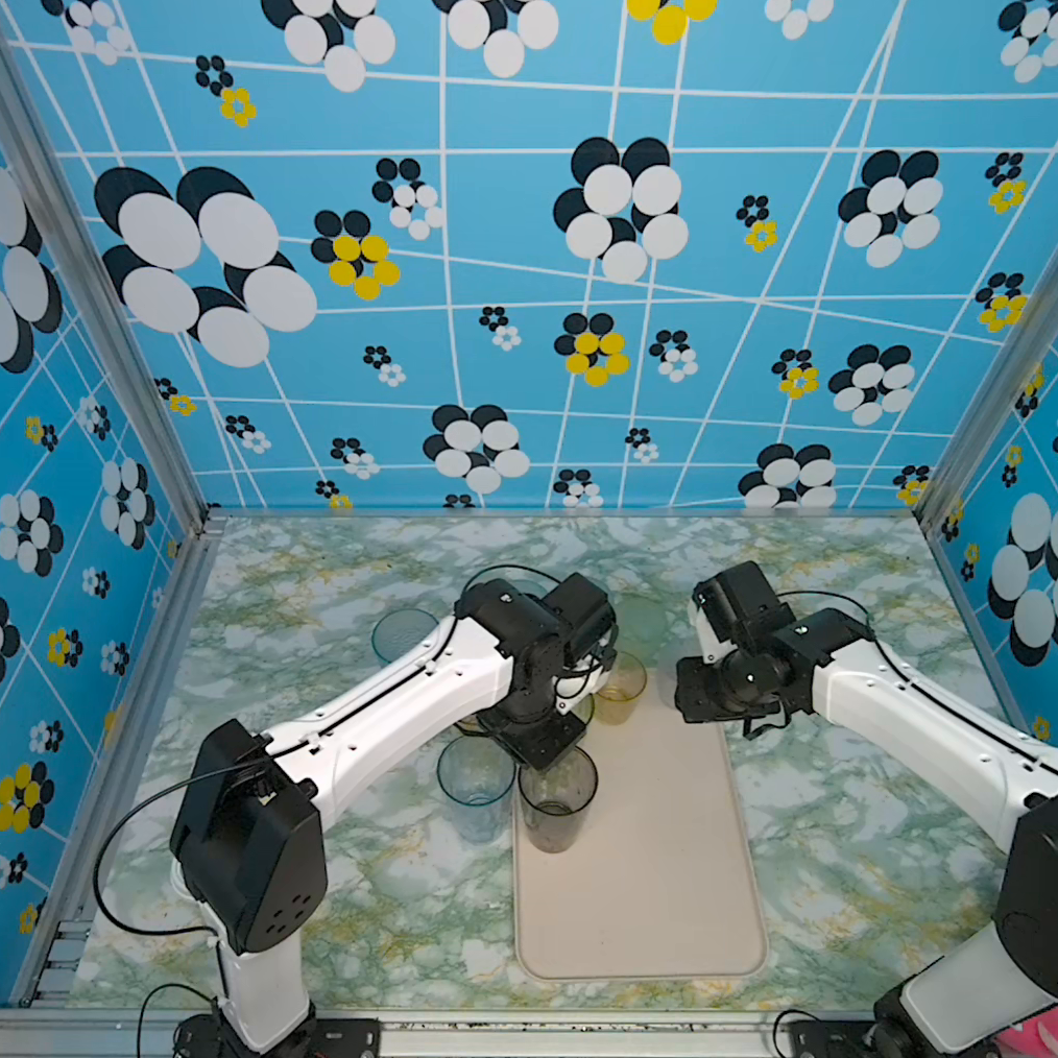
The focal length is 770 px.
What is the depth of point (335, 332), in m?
1.028
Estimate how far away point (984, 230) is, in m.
0.916
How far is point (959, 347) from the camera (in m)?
1.028
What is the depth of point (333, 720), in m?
0.498
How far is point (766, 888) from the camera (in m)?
0.852
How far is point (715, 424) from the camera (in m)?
1.134
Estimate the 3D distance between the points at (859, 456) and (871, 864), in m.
0.613
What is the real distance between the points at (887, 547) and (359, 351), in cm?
83.7
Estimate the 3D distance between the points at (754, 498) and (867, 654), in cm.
69.0
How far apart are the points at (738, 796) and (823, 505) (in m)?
0.561
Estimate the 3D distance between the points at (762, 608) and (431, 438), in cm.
64.3
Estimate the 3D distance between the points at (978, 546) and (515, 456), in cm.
71.2
